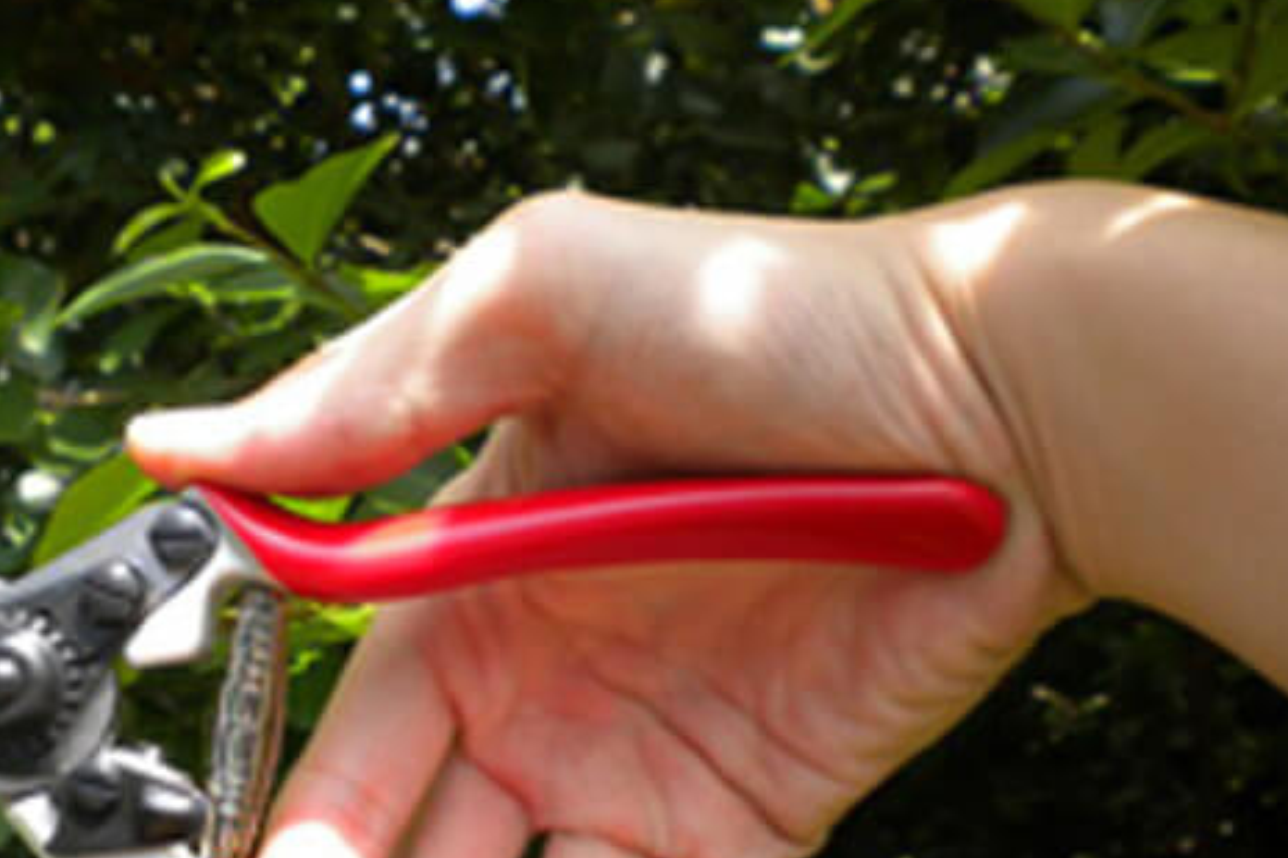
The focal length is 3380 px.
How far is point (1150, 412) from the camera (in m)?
0.471
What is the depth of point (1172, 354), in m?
0.465
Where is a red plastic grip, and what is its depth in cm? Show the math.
Position in the image: (623, 531)
Endpoints: (251, 548), (1000, 515)
Size in pixels = √((1000 - 251)² + (548 - 515)²) = 750 px
Actual size ≈ 10.8 cm
Distance from the camera = focal length × actual size / size in pixels = 3380 × 10.8 / 750 = 48.7 cm
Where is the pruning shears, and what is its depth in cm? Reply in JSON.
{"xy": [187, 837], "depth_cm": 49.5}
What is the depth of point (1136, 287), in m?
0.466
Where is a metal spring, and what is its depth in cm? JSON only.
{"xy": [248, 723], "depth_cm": 49.5}
